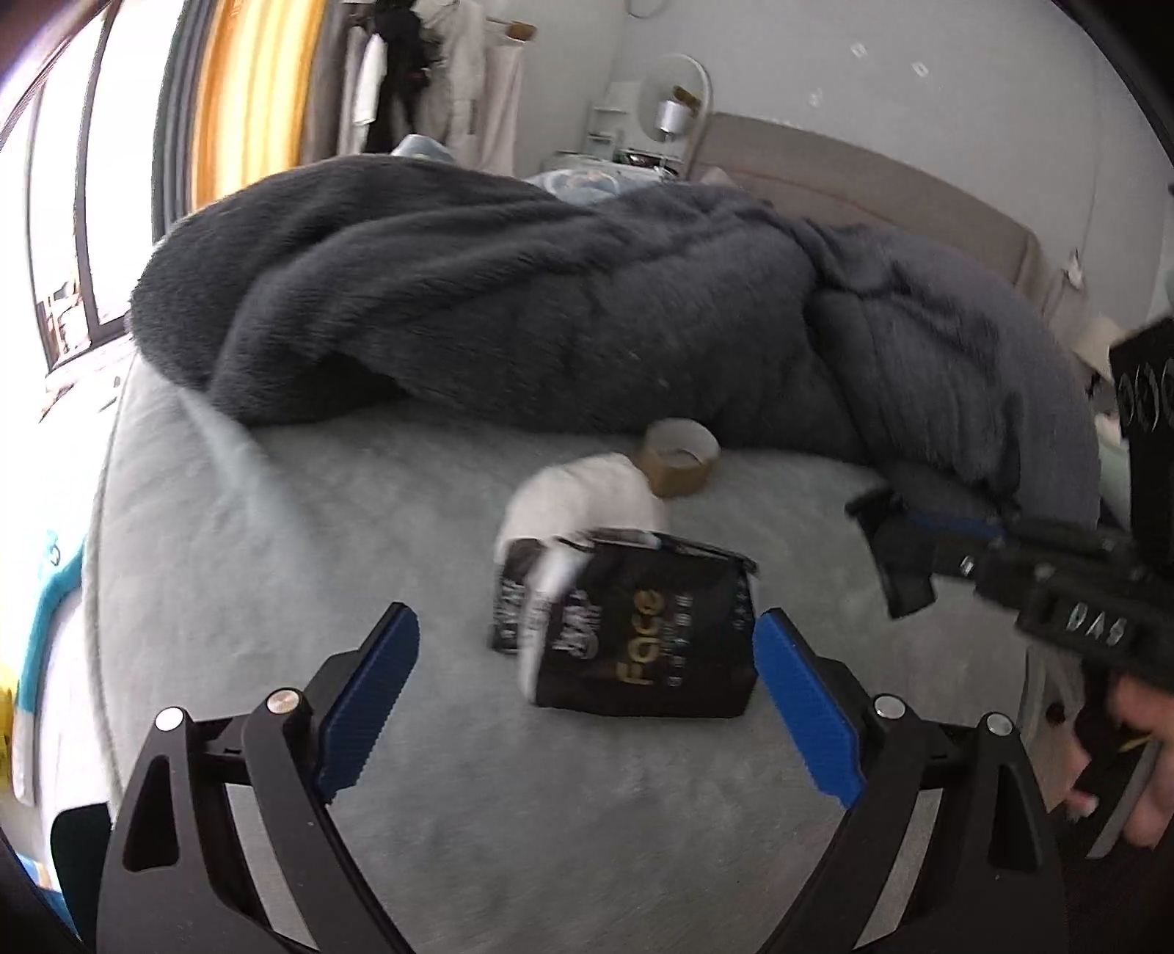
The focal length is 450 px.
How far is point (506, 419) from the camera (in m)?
0.248
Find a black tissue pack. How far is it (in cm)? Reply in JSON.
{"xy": [646, 632], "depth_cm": 13.4}
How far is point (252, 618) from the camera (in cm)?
12.9
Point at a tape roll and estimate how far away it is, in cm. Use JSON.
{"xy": [679, 459], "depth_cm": 25.0}
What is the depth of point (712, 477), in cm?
26.6
